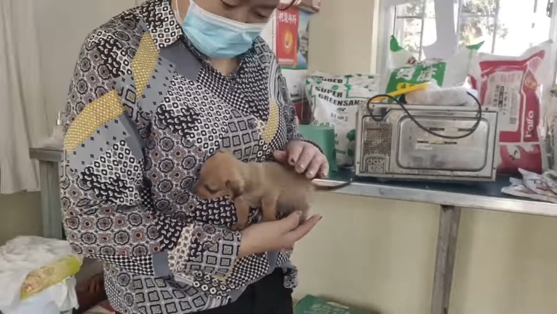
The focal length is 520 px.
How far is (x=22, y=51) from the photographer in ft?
4.66

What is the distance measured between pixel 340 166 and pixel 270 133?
55cm

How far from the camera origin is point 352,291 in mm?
1528

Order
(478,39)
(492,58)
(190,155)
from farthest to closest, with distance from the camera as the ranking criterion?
(478,39)
(492,58)
(190,155)

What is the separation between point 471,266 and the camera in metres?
1.38

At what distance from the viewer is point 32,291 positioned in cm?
124

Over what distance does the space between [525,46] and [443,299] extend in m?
0.99

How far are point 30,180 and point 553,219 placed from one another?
140 centimetres

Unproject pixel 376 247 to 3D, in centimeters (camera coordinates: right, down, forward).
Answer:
(28, 26, 147)

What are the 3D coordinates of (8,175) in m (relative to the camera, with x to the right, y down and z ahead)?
(-0.74, 0.05, 1.41)

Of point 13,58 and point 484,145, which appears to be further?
point 13,58

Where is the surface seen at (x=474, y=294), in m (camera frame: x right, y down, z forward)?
(0.53, 0.37, 1.39)

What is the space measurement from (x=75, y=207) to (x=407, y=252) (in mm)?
1020

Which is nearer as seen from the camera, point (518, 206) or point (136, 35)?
point (136, 35)

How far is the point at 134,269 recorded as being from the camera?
662mm

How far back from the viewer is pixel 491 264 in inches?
53.4

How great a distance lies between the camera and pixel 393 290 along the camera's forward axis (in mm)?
1472

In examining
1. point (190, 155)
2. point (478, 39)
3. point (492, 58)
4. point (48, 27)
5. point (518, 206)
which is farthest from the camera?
point (478, 39)

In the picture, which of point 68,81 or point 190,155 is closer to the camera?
point 190,155

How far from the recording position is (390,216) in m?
1.44

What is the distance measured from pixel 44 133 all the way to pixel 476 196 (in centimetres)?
117

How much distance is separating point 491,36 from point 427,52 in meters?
0.36

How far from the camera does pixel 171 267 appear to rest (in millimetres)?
656
